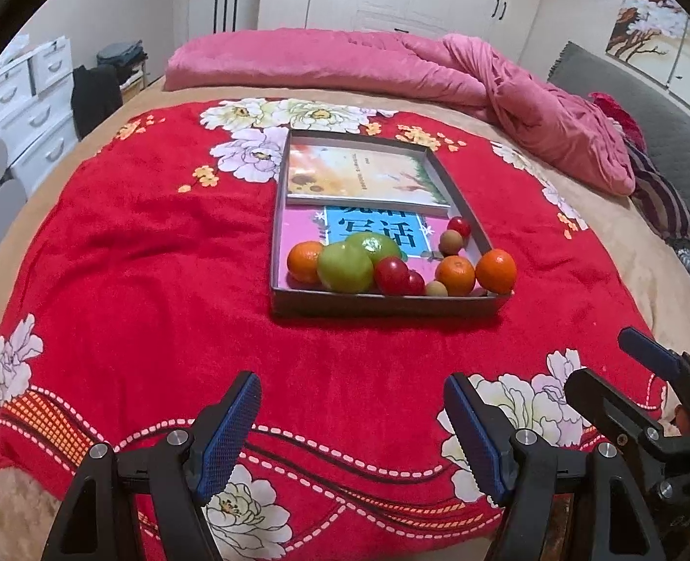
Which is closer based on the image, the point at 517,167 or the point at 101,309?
the point at 101,309

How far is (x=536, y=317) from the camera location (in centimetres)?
28.4

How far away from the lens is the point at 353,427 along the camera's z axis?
19.9 centimetres

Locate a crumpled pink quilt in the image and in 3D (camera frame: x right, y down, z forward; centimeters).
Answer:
[532, 98], at (45.6, -46.1, 54.1)

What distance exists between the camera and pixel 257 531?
5.82 inches

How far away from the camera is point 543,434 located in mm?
202

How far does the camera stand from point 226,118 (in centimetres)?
44.3

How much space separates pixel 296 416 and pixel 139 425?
123 mm

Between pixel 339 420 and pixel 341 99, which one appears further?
pixel 341 99

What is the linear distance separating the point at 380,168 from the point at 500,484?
40.8 centimetres

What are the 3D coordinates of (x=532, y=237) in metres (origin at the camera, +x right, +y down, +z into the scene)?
(0.272, -0.066, 0.376)

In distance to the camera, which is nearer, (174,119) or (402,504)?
(402,504)

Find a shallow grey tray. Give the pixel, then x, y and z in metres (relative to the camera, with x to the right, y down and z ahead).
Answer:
(386,303), at (0.034, 0.019, 0.245)

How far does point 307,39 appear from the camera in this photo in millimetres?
685

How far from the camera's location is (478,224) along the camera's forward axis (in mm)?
326

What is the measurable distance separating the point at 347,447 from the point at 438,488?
0.079m

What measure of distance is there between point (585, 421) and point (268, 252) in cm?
36.9

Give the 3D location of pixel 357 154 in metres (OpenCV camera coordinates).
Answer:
(0.018, -0.187, 0.422)

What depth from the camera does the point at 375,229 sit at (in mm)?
330
